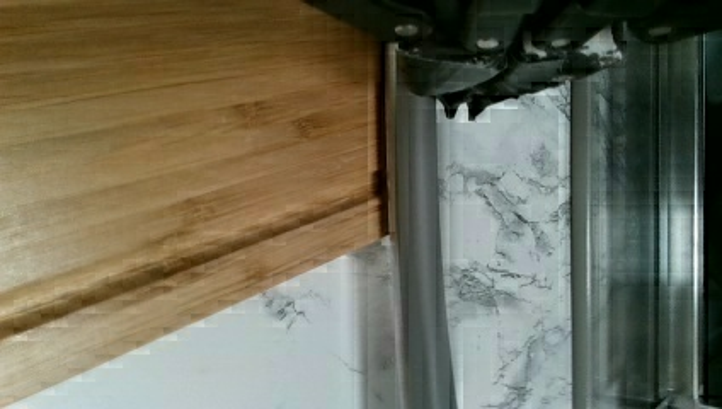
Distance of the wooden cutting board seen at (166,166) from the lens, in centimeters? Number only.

13.8

